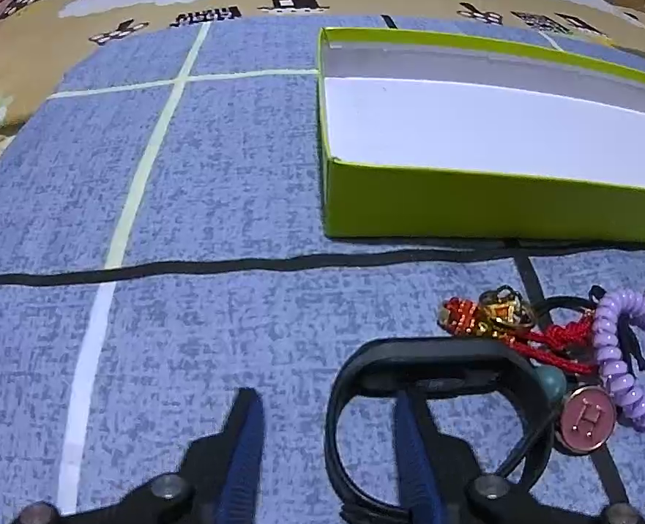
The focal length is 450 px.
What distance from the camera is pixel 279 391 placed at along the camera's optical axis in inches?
4.98

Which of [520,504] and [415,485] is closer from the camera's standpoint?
[520,504]

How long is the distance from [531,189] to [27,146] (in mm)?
263

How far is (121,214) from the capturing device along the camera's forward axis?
0.585 feet

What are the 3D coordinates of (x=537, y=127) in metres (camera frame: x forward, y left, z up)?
(0.233, -0.124, 0.079)

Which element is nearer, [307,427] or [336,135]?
[307,427]

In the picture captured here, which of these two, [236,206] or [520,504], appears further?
[236,206]

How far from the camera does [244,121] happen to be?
0.756 feet

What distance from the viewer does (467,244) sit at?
16.9 cm

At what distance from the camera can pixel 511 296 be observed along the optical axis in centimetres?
14.4

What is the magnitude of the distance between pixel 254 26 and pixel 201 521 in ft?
1.186

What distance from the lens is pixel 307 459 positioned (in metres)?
0.113

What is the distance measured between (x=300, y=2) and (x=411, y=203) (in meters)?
0.594

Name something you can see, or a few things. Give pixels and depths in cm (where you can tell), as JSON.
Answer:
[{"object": "blue cloth", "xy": [202, 338], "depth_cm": 13.8}, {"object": "green box", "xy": [546, 206], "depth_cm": 15.6}, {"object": "black band", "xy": [356, 418]}]

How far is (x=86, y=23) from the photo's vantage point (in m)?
0.596

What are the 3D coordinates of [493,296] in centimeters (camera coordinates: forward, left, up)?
(14.4, -5.8, -1.1)

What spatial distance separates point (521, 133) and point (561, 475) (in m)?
0.184

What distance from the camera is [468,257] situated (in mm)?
164
